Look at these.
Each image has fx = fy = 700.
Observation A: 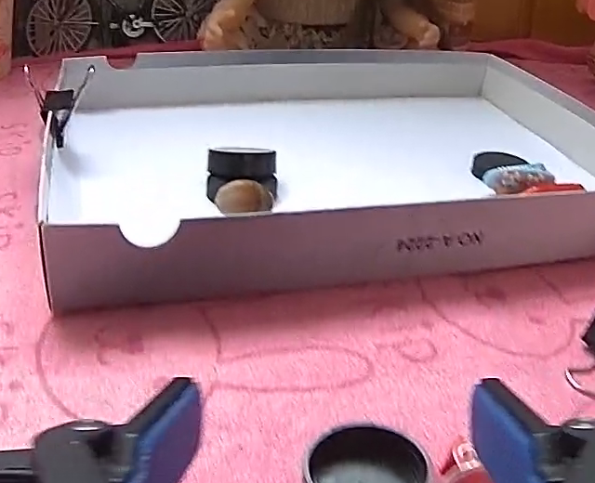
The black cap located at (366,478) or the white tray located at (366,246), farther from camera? The white tray is the farther one.
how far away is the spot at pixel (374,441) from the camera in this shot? I'd say 7 inches.
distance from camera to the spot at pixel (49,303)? I'd say 9 inches.
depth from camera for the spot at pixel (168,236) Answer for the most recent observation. It's about 9 inches away.
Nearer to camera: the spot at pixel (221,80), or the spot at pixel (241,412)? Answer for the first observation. The spot at pixel (241,412).
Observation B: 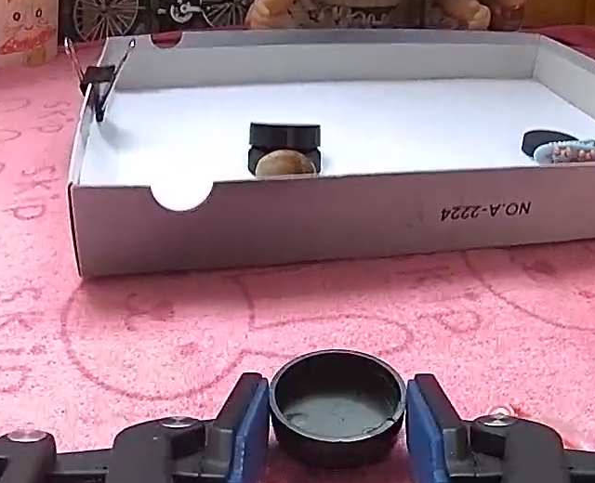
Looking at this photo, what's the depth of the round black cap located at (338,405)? 7 inches from the camera.
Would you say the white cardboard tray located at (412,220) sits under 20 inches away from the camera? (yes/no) yes
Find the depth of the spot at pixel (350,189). Close to 9 inches.
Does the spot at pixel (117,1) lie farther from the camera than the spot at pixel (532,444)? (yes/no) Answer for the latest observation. yes
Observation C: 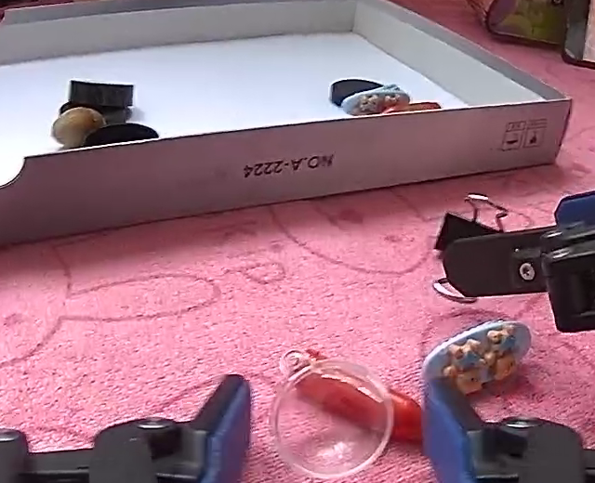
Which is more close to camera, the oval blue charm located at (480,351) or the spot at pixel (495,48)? It looks like the oval blue charm located at (480,351) is nearer.
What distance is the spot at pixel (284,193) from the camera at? It's roughly 11 inches from the lens.
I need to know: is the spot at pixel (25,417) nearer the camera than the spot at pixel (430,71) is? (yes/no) yes
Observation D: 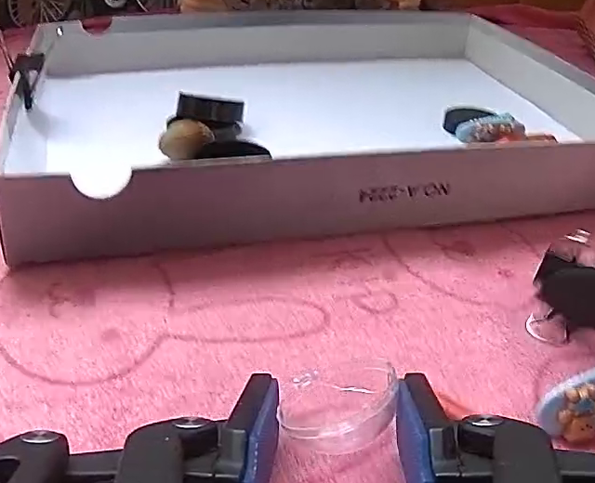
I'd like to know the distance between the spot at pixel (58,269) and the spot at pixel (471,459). Around 7 inches.
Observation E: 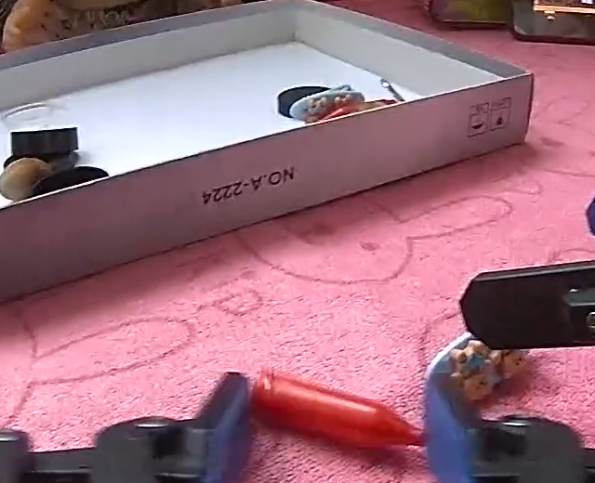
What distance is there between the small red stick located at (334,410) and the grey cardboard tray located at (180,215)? Around 4 inches, point to point.
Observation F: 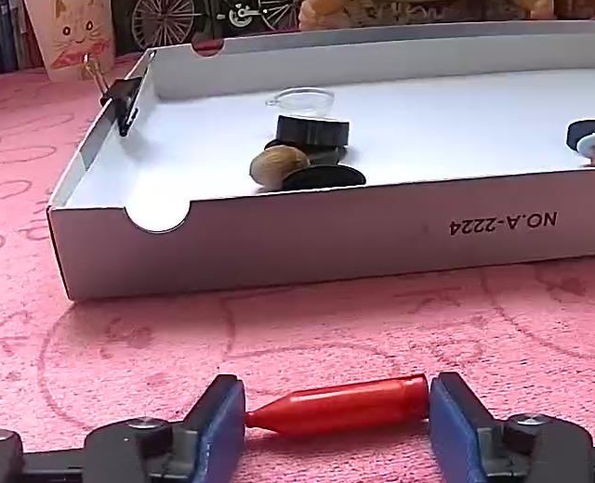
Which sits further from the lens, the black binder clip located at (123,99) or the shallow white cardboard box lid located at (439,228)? The black binder clip, it's more distant.
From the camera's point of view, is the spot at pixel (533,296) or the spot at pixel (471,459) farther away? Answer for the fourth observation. The spot at pixel (533,296) is the more distant one.
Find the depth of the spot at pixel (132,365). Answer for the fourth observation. 8 inches or so.
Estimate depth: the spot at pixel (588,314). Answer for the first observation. Roughly 10 inches from the viewpoint.
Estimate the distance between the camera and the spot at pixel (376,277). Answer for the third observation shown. The camera is 10 inches from the spot at pixel (376,277).
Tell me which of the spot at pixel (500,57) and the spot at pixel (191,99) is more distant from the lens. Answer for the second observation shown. That's the spot at pixel (500,57).
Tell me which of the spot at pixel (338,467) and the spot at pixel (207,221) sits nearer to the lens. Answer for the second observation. Should be the spot at pixel (338,467).
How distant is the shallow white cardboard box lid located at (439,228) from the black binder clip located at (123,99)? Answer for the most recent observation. roughly 7 inches
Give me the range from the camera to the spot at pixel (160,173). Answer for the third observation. Around 10 inches.
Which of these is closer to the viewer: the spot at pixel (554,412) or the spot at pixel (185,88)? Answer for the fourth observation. The spot at pixel (554,412) is nearer.
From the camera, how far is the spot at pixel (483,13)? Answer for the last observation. Roughly 18 inches.
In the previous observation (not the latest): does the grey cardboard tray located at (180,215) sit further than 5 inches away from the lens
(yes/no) yes
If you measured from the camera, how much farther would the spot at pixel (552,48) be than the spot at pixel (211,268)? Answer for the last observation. Around 8 inches, I think.
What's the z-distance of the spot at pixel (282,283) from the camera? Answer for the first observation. It's roughly 10 inches from the lens.
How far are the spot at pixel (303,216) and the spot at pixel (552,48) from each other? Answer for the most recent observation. Just about 11 inches.
